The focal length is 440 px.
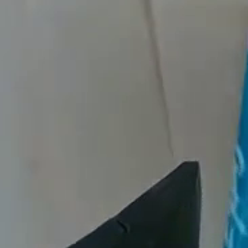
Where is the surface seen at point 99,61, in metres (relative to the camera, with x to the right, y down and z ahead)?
(-0.007, -0.020, 0.148)

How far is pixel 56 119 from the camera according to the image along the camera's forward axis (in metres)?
0.156

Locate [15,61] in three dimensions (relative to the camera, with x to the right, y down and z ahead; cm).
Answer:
(-3.4, -2.1, 15.7)

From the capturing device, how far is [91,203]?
157 mm

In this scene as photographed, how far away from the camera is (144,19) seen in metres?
0.141

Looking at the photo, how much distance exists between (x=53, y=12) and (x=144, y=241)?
0.332ft

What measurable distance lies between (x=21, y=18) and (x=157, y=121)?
56 millimetres

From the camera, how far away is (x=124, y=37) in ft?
0.472

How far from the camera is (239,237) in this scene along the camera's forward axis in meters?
0.127

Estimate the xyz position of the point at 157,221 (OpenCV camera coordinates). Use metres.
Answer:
(0.006, 0.016, 0.075)

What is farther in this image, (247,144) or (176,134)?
(176,134)

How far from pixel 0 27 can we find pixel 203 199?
0.288ft

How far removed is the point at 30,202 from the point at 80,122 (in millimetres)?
34

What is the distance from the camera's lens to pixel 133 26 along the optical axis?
5.61 inches

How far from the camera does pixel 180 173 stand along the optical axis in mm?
97

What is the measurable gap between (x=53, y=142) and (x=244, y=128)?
2.63 inches

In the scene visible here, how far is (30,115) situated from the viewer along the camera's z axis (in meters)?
0.159

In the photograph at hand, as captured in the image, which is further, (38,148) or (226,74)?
(38,148)

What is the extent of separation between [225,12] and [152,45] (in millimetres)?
26

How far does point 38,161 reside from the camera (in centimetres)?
16.1
